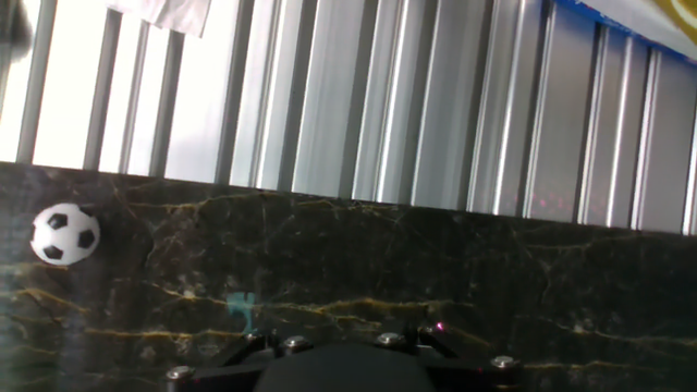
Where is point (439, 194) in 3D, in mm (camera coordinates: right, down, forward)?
(58, 2, 327)

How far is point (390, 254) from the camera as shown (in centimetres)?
32.2

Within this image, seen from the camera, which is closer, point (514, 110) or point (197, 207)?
point (197, 207)

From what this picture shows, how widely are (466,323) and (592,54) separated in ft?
0.666

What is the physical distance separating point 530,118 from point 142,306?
0.922 feet

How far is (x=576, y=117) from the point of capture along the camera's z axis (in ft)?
1.109

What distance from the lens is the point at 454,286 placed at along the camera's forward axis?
12.84 inches

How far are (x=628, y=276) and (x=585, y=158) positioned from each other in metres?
0.086

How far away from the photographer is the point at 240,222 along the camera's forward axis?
0.314 meters

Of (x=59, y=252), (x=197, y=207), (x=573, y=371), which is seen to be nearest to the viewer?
(x=59, y=252)

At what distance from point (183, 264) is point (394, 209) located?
139 millimetres

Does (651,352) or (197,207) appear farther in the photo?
(651,352)

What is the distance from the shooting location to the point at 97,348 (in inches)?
12.00

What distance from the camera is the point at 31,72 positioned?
0.996 feet

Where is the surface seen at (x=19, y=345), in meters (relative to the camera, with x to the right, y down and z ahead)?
(-0.203, 0.094, 0.300)

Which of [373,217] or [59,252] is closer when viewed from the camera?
[59,252]

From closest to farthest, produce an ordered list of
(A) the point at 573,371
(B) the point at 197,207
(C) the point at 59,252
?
(C) the point at 59,252
(B) the point at 197,207
(A) the point at 573,371

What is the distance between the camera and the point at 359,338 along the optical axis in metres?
0.320

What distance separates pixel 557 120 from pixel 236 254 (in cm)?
23.2

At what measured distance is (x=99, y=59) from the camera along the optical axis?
1.010 ft

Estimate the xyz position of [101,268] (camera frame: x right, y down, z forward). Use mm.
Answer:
(-155, 48, 305)

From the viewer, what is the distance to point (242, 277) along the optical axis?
0.313 m

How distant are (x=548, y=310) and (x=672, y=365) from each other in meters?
0.098
